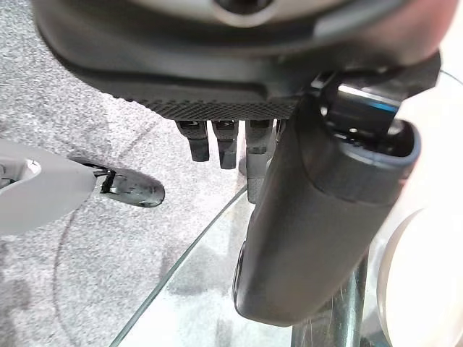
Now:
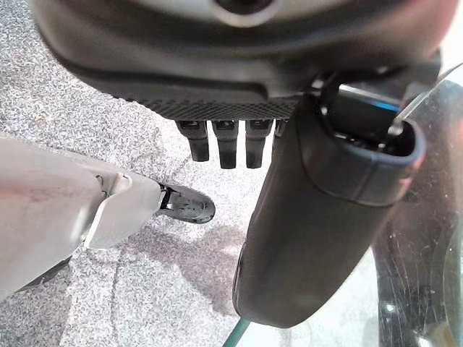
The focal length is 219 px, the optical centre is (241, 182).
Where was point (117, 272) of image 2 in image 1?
[58, 255]
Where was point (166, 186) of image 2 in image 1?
[110, 170]
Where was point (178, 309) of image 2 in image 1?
[124, 289]
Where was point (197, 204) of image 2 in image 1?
[144, 188]
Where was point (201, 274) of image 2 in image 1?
[149, 256]
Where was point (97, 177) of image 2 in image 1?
out of view
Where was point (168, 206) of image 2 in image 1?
[112, 190]
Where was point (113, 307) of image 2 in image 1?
[55, 289]
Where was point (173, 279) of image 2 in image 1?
[119, 261]
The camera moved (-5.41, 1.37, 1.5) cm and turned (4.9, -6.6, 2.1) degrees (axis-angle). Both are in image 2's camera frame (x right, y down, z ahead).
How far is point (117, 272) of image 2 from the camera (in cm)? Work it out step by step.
Same point in image 1: (58, 255)
Lens distortion: small
With the camera's turn undone = (58, 255) rotated by (-4.9, 6.6, -2.1) degrees = (95, 275)
Shift in x = 95 - 117 = -22 px
Pixels from centre = 95 - 241 = -146 px
Depth = (focal length · move right - pixels from centre · move ahead) / shift = (219 · (-5.41) - (-146) · 1.5) / (-22) = (-1184.79 - (-219)) / (-22) = -965.79 / (-22) = 43.9 cm
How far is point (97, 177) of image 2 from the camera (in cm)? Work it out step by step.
Same point in image 1: out of view, so can't triangulate
Depth by eye ≈ 15.0 cm
